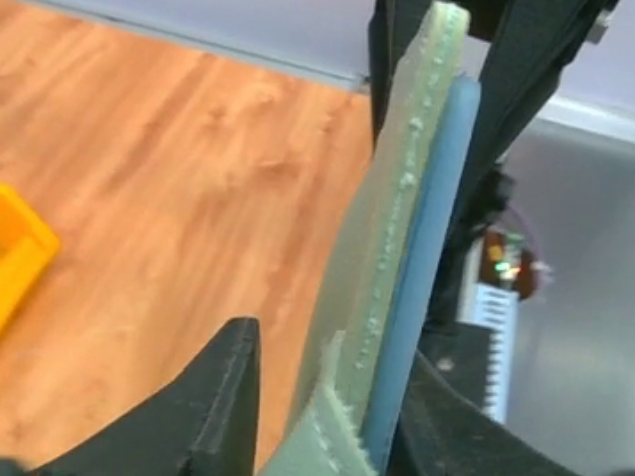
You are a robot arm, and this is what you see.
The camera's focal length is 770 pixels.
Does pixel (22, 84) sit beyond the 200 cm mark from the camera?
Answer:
no
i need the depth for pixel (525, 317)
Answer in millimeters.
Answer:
700 mm
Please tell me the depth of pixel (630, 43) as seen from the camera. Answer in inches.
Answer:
33.7 in
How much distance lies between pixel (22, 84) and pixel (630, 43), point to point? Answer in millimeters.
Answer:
675 mm
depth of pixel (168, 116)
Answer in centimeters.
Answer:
82.5 cm
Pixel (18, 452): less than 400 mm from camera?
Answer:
no
